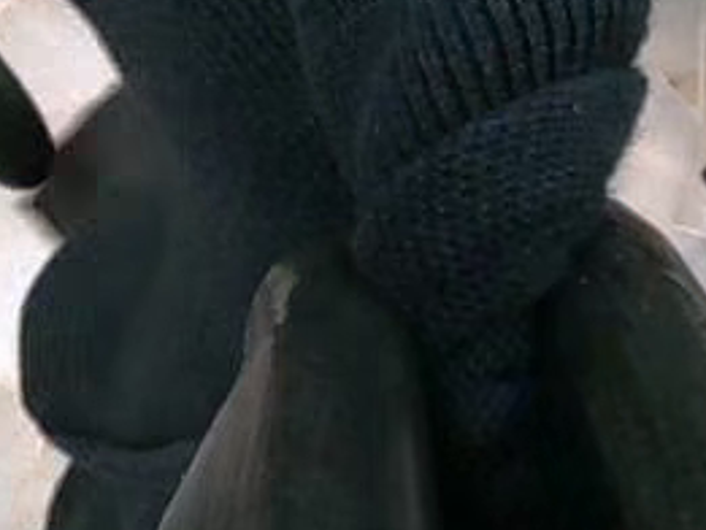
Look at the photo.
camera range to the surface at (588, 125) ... 0.074 meters
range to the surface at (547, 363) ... 0.068 meters
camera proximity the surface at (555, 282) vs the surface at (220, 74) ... The surface at (555, 282)
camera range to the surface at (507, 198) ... 0.070 meters
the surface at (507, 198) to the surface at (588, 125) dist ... 0.009 meters
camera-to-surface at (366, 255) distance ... 0.072 meters
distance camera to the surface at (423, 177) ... 0.070 meters
